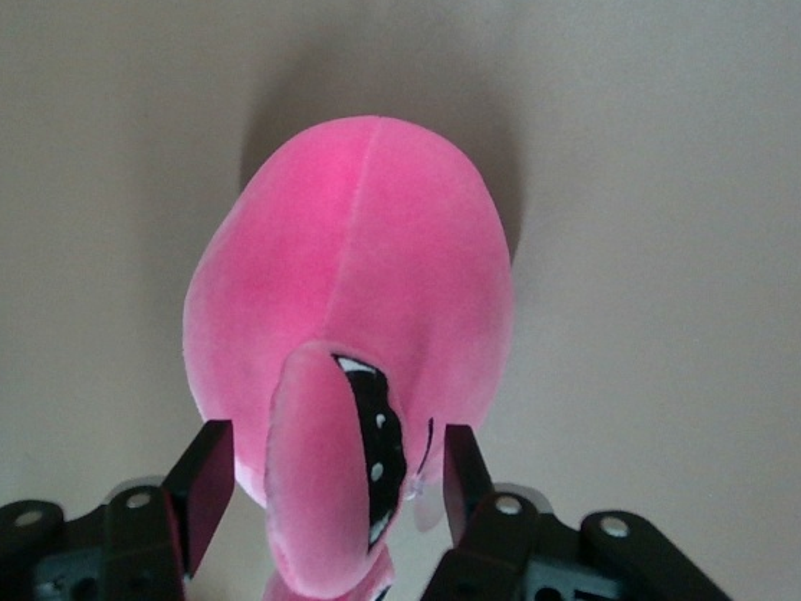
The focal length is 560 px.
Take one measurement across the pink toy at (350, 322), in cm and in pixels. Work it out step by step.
Physical size ≈ 14.3 cm
Edges: (252, 495), (452, 146)
Size in pixels = √((452 - 252)² + (495 - 146)²) = 402 px
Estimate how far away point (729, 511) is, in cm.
31.0
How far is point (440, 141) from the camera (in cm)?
21.0
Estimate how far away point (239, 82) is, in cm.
27.5
